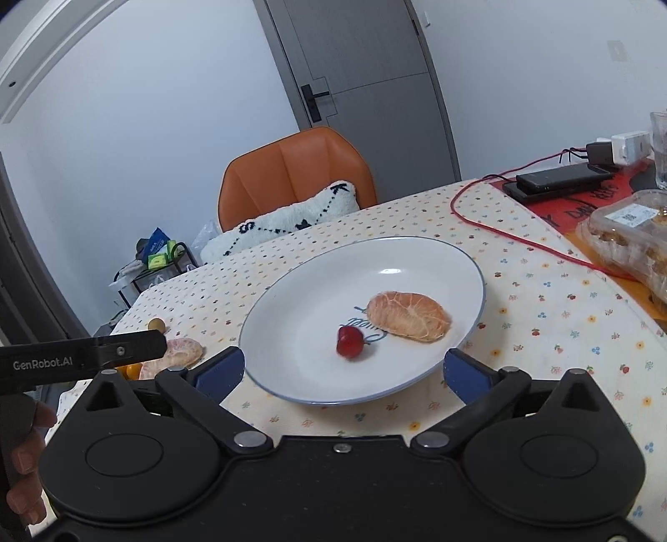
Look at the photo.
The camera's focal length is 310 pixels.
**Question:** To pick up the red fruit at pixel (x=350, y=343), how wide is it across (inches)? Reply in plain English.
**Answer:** It's about 0.8 inches across.

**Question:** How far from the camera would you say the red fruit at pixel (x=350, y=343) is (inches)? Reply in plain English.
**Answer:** Depth: 9.3 inches.

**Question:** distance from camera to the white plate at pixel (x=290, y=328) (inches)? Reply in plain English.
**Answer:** 11.6 inches or so.

